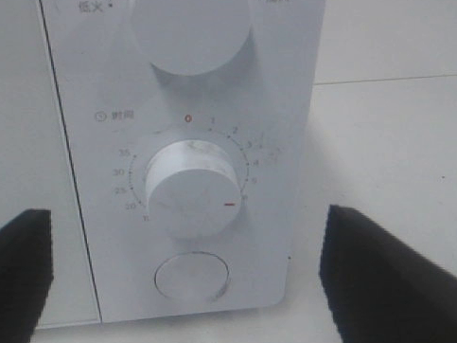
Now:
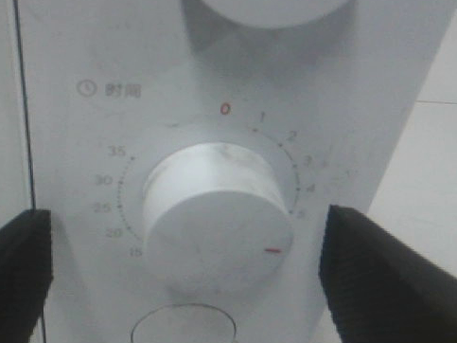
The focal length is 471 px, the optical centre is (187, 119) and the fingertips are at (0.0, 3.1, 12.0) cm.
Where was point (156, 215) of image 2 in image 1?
[151, 189]
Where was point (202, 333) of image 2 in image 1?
[204, 274]
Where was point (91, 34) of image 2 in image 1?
[99, 85]
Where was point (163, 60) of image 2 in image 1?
[144, 94]
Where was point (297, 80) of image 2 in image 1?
[229, 95]
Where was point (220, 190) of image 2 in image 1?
[186, 169]
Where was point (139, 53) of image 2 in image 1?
[129, 92]
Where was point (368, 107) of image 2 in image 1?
[280, 106]
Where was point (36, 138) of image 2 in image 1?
[74, 150]
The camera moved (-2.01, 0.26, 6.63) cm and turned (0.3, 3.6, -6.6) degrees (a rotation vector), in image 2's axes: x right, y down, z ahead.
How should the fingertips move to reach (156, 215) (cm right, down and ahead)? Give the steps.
In image 1: (151, 189)
Lens distortion: small
Corrected for the turn = (151, 189) rotated by (-0.3, -3.6, 6.6) degrees = (113, 186)
Parallax in x = 113 - 156 = -43 px
Pixels from centre = 113 - 187 = -74 px
Depth = (focal length * move right - pixels from centre * move ahead) / parallax = (471 * (-2.01) - (-74) * 6.63) / (-43) = (-946.71 - (-490.62)) / (-43) = -456.09 / (-43) = 10.6 cm
Right of the camera = (x - centre x) * depth / focal length = (156 - 187) * 10.6 / 471 = -0.7 cm
Down from the camera = (y - centre y) * depth / focal length = (215 - 119) * 10.6 / 471 = 2.2 cm
Offset = (right, down, depth) - fingertips = (-0.7, 2.2, 10.6) - (0.0, 3.1, 12.0) = (-0.7, -0.9, -1.4) cm
If I closed now, would that point be between the fingertips? maybe
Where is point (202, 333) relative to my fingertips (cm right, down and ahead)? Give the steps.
In image 1: (204, 274)
Lens distortion: small
Corrected for the turn = (204, 274) rotated by (-0.3, -3.6, 6.6) degrees = (156, 276)
Parallax in y = 276 - 333 = -57 px
Pixels from centre = 276 - 119 = 157 px
Depth = (focal length * move down - pixels from centre * move ahead) / parallax = (471 * 0.26 - 157 * 6.63) / (-57) = (122.46 - 1040.91) / (-57) = -918.45 / (-57) = 16.1 cm
Right of the camera = (x - centre x) * depth / focal length = (202 - 187) * 16.1 / 471 = 0.5 cm
Down from the camera = (y - centre y) * depth / focal length = (333 - 119) * 16.1 / 471 = 7.3 cm
Offset = (right, down, depth) - fingertips = (0.5, 7.3, 16.1) - (0.0, 3.1, 12.0) = (0.5, 4.2, 4.1) cm
If I closed now, would that point be between the fingertips? no
